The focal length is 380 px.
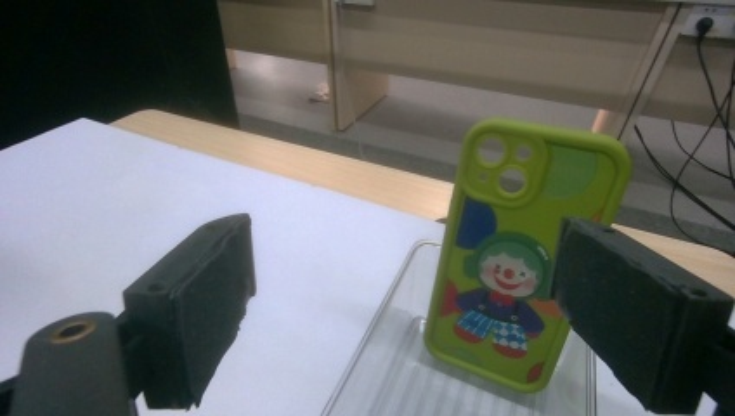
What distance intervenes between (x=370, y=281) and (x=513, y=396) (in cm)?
12.7

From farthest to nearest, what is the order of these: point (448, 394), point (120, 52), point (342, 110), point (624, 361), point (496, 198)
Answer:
point (342, 110), point (120, 52), point (448, 394), point (496, 198), point (624, 361)

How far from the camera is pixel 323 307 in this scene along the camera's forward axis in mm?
282

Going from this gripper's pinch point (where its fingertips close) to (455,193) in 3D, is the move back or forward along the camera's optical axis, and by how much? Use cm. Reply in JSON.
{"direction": "forward", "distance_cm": 8.7}

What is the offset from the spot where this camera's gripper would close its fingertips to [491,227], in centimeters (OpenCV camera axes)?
(5.7, 0.4, 8.7)

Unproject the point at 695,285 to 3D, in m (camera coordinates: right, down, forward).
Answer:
(0.057, 0.013, 0.065)

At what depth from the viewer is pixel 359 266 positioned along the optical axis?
31.5 centimetres

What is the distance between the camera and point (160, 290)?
6.3cm

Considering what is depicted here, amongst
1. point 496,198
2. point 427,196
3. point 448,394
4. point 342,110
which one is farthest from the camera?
point 342,110

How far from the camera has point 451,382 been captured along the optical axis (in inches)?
9.19

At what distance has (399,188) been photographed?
0.43 m

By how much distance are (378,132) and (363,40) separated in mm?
473

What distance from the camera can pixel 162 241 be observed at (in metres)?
0.34

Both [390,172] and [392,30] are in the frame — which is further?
[392,30]

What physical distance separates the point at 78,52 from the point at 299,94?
1307 millimetres

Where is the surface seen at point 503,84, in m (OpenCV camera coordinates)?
(0.531, -0.485, 1.467)

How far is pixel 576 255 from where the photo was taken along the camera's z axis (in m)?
0.09

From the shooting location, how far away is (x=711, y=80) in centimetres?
115.8

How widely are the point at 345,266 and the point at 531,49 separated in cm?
135.6

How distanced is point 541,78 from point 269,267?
1.42 metres

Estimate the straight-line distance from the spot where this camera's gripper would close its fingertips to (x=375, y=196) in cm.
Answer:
30.8

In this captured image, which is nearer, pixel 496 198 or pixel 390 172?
pixel 496 198

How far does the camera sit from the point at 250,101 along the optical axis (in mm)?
2252

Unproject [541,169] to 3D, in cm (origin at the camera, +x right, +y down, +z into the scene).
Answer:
(8.3, -1.9, 17.9)

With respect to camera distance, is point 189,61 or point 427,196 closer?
point 427,196

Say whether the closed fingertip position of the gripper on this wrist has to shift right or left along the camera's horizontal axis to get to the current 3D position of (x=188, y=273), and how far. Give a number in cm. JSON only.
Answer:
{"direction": "left", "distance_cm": 4.1}

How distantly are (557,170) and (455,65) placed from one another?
57.28 inches
